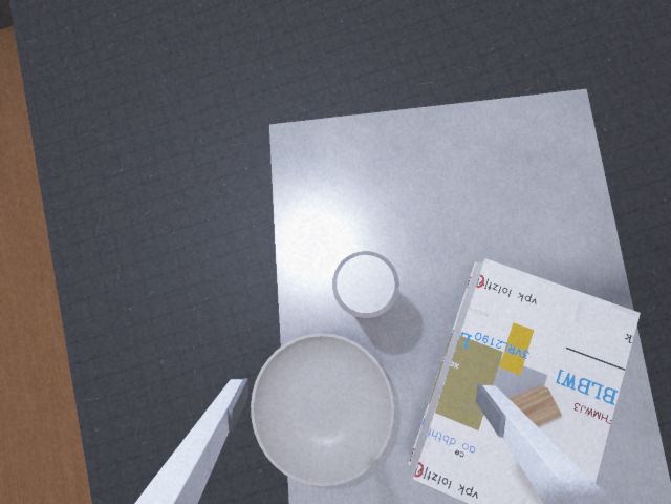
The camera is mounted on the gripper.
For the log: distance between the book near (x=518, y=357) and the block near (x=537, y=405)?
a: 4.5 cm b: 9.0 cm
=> a: 4.5 cm
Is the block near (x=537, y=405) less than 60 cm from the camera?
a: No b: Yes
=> b: Yes
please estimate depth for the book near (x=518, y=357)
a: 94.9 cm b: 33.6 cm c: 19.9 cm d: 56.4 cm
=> b: 33.6 cm
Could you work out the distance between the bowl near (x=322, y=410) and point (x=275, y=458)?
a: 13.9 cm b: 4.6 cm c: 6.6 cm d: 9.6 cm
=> c: 6.6 cm
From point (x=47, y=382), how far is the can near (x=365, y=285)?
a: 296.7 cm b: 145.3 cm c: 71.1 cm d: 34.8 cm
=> b: 145.3 cm
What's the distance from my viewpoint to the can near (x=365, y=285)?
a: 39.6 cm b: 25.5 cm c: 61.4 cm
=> b: 25.5 cm
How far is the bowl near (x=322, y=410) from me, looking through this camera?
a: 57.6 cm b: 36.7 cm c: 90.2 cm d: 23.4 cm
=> b: 36.7 cm
